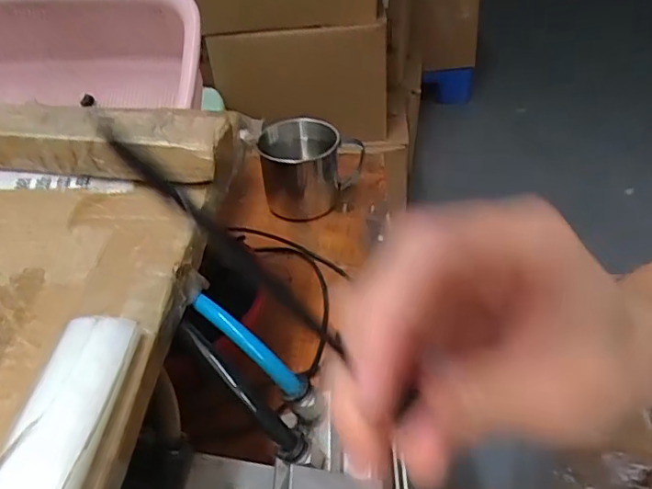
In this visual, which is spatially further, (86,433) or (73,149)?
(73,149)

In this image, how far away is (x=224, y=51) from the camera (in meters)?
1.276

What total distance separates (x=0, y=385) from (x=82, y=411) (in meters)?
0.045

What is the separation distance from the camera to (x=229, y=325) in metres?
0.248

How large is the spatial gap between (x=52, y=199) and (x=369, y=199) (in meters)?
0.312

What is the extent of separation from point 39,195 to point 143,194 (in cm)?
5.6

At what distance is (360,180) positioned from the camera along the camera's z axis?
21.97 inches

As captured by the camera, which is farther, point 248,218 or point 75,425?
point 248,218

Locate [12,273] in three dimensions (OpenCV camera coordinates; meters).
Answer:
(-0.140, 0.013, 0.251)

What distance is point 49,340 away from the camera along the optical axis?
0.220 metres

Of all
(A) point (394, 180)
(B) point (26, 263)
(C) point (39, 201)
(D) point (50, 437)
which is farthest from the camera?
(A) point (394, 180)

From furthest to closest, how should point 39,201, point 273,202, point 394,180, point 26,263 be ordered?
point 394,180, point 273,202, point 39,201, point 26,263

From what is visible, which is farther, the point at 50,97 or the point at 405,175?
the point at 405,175

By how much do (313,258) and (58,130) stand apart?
232 millimetres

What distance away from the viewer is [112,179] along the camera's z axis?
0.998 ft

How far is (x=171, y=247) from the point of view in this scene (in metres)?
0.262

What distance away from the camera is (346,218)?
0.516m

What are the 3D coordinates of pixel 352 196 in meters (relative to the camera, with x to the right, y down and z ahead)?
(0.025, -0.047, 0.547)

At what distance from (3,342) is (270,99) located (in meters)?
1.270

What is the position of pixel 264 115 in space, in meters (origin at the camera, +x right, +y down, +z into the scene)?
(-0.165, -0.344, 1.495)

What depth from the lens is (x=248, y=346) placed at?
0.800 feet

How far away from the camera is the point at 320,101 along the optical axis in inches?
56.45

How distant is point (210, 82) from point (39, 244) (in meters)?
1.229
